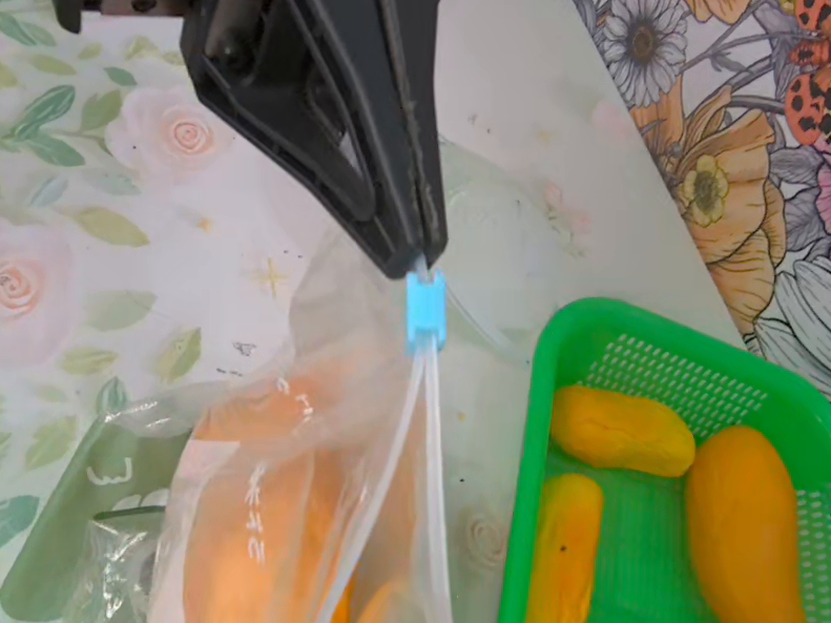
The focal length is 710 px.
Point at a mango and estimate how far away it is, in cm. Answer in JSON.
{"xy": [741, 498], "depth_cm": 51.3}
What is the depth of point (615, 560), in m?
0.53
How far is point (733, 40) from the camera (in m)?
0.66
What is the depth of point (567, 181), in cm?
69.6
